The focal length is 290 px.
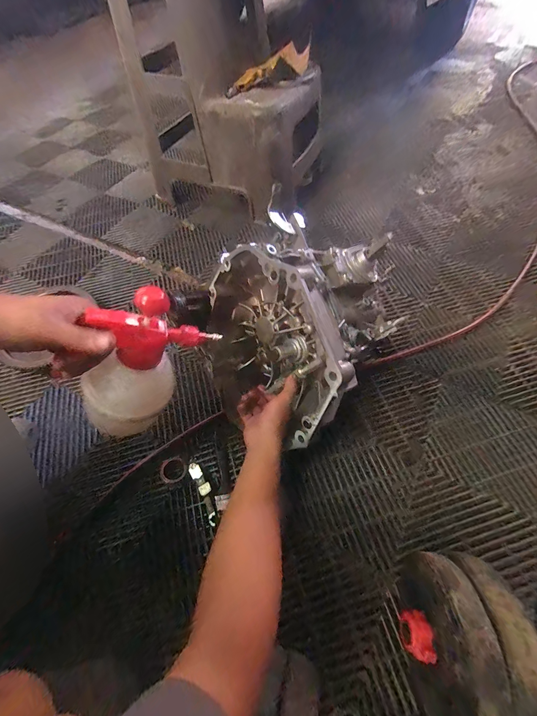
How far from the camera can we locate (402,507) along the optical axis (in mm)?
512

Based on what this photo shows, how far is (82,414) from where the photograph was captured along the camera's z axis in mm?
634

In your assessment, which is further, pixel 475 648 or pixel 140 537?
pixel 140 537

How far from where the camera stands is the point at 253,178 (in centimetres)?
83.3

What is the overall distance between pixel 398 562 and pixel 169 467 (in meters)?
0.431

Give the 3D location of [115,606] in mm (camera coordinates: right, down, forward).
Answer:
(-241, 393, 452)

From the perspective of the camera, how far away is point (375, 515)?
1.670 ft

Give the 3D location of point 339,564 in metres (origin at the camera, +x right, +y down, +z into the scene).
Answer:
(0.117, 0.341, 0.472)

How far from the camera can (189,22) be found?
30.59 inches

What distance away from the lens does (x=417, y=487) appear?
0.527 metres

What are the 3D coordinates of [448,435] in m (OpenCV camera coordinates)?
(0.358, 0.154, 0.571)

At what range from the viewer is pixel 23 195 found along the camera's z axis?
3.576ft

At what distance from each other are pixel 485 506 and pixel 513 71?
1.938 metres

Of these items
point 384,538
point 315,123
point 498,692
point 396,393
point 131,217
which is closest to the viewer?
point 498,692

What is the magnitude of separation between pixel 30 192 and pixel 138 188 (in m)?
0.427

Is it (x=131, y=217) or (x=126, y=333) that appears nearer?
(x=126, y=333)

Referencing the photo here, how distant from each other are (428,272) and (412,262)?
54 millimetres

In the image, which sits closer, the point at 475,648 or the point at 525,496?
the point at 475,648

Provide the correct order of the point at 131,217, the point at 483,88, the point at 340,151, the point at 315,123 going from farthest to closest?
1. the point at 483,88
2. the point at 340,151
3. the point at 131,217
4. the point at 315,123

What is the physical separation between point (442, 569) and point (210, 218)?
1.064 metres

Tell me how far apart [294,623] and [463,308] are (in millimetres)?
754

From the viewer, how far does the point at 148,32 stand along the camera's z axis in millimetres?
761

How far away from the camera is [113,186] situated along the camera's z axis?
1.077 meters
